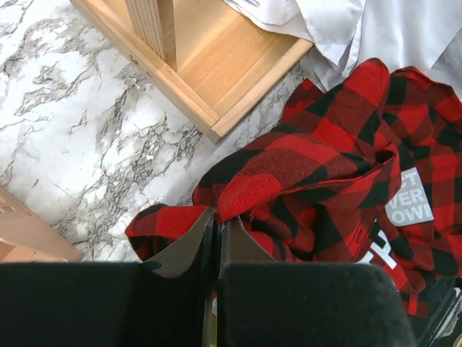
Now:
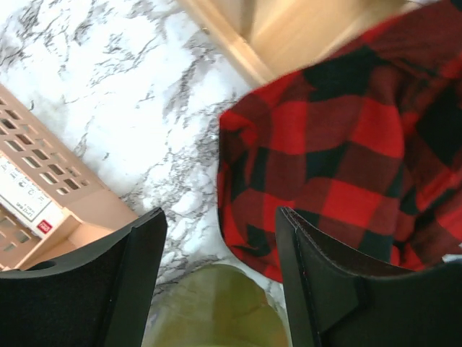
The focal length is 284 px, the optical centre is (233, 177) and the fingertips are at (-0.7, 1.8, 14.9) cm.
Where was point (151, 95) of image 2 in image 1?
[85, 121]
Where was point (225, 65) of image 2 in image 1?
[155, 92]
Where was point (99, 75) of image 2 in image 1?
[30, 104]
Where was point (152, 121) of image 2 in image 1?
[86, 146]
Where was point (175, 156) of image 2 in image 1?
[111, 178]
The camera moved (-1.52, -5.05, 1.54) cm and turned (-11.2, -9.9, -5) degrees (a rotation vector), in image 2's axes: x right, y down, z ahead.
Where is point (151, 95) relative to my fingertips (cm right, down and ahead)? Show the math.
Match in image 1: (85, 121)
Lens distortion: small
Corrected for the turn = (85, 121) rotated by (11.2, 9.9, 5) degrees = (144, 56)
Shift in y = 56 - 95 = -39 px
Pixels from centre = 56 - 177 = -121 px
Depth = (focal length × move down - pixels from centre × move ahead) / shift = (284 × (-5.05) - (-121) × 1.54) / (-39) = (-1434.2 - (-186.34)) / (-39) = -1247.86 / (-39) = 32.0 cm
Right of the camera = (x - centre x) × depth / focal length = (151 - 233) × 32.0 / 284 = -9.2 cm
Down from the camera = (y - centre y) × depth / focal length = (95 - 177) × 32.0 / 284 = -9.2 cm
Offset = (right, down, depth) - fingertips = (-9.2, -9.2, 32.0) - (-0.7, 1.8, 14.9) = (-8.5, -11.0, 17.1) cm
Between the fingers? no
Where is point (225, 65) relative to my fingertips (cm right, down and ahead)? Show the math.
Match in image 1: (155, 92)
Lens distortion: small
Corrected for the turn = (155, 92) rotated by (11.2, 9.9, 5) degrees = (212, 26)
Shift in y = 26 - 65 = -39 px
Pixels from centre = 26 - 177 = -151 px
Depth = (focal length × move down - pixels from centre × move ahead) / shift = (284 × (-5.05) - (-151) × 1.54) / (-39) = (-1434.2 - (-232.54)) / (-39) = -1201.66 / (-39) = 30.8 cm
Right of the camera = (x - centre x) × depth / focal length = (225 - 233) × 30.8 / 284 = -0.9 cm
Down from the camera = (y - centre y) × depth / focal length = (65 - 177) × 30.8 / 284 = -12.1 cm
Offset = (right, down, depth) - fingertips = (-0.9, -12.1, 30.8) - (-0.7, 1.8, 14.9) = (-0.2, -13.9, 15.9) cm
Between the fingers? no
